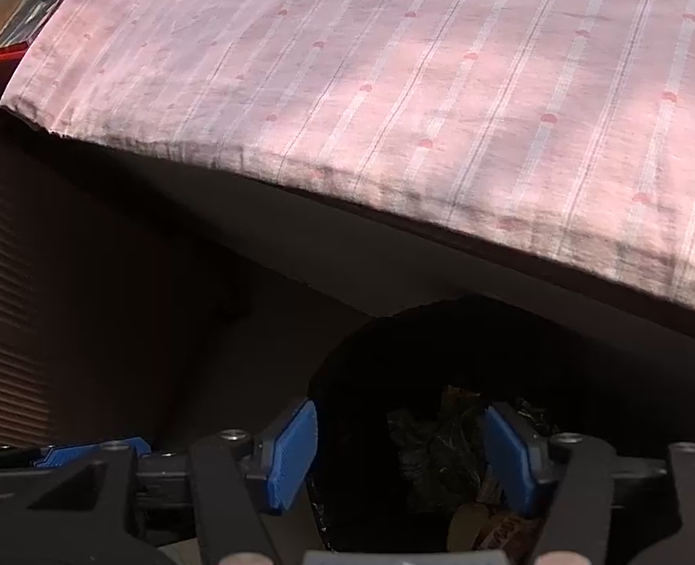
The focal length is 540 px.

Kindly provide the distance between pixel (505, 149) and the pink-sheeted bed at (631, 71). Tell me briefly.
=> About 6.4 centimeters.
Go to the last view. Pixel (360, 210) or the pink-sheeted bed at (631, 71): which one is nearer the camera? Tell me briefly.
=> The pink-sheeted bed at (631, 71) is in front.
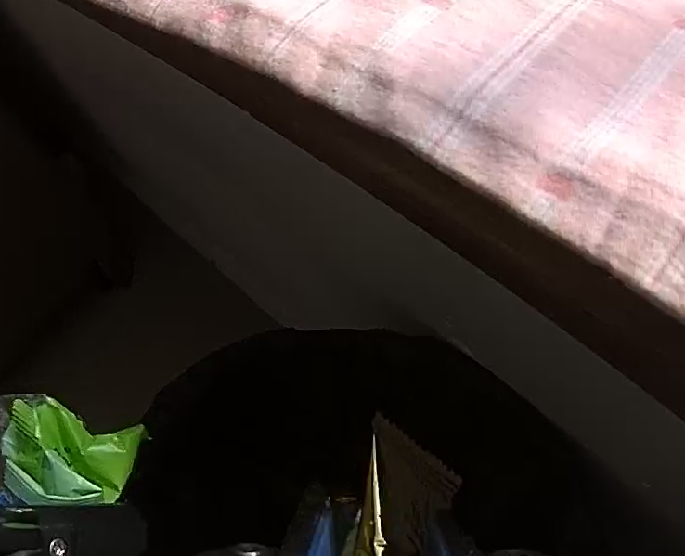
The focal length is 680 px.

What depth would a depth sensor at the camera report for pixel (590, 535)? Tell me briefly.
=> It's 30.3 centimeters away.
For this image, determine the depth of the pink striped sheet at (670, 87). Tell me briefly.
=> Looks like 11.0 centimeters.
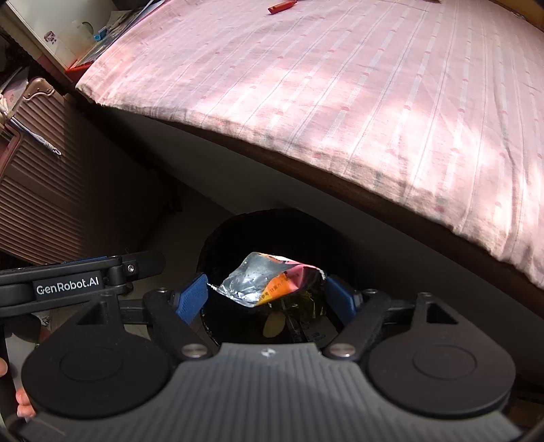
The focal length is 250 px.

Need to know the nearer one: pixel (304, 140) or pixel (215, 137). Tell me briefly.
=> Should be pixel (304, 140).
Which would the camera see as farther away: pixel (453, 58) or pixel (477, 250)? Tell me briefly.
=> The farther one is pixel (453, 58).
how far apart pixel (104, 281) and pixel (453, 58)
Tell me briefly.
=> Roughly 35.2 centimeters in a straight line.
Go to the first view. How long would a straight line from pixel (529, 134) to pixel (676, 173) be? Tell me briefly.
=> Roughly 5.9 centimeters.
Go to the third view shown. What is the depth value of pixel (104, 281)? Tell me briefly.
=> Approximately 12.8 centimeters.
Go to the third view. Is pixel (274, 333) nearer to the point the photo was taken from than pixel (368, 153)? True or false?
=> False.
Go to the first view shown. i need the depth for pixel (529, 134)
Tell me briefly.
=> Somewhere near 19.6 centimeters.
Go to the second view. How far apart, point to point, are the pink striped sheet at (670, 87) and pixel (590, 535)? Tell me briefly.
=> approx 25.7 centimeters
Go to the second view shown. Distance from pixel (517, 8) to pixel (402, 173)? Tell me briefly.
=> 4.1 centimeters
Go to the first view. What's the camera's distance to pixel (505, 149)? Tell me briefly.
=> About 19.8 centimeters.
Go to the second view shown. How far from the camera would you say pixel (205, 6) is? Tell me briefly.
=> It's about 15.4 centimeters away.
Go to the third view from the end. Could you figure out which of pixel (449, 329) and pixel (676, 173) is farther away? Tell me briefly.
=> Pixel (449, 329) is further.
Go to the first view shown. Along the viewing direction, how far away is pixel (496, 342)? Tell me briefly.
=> About 47.3 centimeters from the camera.
